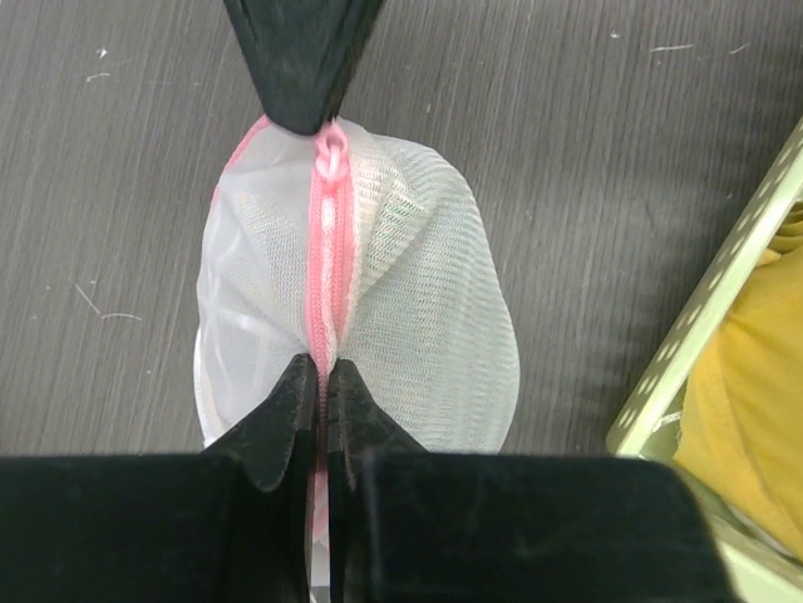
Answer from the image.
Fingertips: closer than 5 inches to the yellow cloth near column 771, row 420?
No.
